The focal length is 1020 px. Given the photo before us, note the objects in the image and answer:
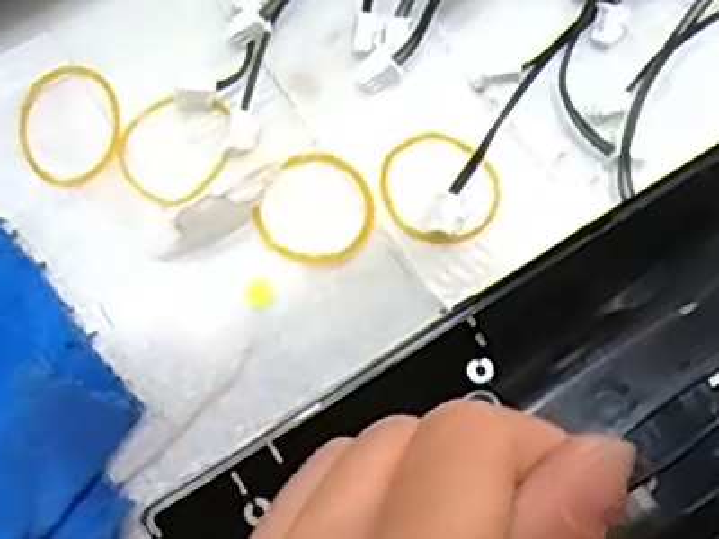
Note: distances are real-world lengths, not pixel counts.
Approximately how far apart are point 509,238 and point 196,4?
10.4 centimetres

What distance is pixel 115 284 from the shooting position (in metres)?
0.243

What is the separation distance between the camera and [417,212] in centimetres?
25.0

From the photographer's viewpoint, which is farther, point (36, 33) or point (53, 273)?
point (36, 33)

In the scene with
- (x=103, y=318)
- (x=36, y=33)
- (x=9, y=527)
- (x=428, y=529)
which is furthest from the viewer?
(x=36, y=33)

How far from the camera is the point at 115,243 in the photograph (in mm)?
246

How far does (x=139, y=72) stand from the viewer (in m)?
0.265

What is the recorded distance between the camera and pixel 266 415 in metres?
0.234

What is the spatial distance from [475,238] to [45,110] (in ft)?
0.364

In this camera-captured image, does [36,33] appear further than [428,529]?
Yes

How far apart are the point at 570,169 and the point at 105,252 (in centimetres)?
11.7

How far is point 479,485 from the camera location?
0.505 ft

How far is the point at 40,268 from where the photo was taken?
0.238 m

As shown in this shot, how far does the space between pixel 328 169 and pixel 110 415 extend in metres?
0.080

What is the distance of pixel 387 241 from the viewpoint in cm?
25.2

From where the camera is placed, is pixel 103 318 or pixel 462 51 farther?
pixel 462 51

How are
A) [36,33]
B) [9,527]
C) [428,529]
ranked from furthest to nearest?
[36,33]
[9,527]
[428,529]

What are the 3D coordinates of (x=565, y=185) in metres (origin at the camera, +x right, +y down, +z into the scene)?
(0.052, -0.021, 0.257)

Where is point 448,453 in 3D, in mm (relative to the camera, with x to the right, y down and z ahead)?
(14, 29, 159)

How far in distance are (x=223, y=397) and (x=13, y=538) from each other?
0.175ft

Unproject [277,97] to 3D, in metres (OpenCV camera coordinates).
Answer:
(-0.021, -0.044, 0.262)

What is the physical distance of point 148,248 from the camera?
24.7 cm
